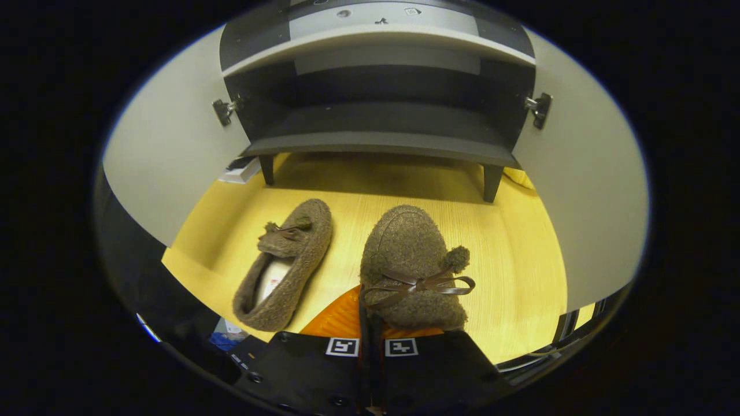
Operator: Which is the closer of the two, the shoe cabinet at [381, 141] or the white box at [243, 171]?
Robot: the shoe cabinet
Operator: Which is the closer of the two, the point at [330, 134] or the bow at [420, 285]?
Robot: the bow at [420, 285]
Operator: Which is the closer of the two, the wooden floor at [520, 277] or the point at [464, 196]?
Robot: the wooden floor at [520, 277]
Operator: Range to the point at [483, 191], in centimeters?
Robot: roughly 32.7 centimeters
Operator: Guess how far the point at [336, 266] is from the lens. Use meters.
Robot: roughly 0.249 meters
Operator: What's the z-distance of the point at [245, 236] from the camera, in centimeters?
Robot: roughly 28.4 centimeters
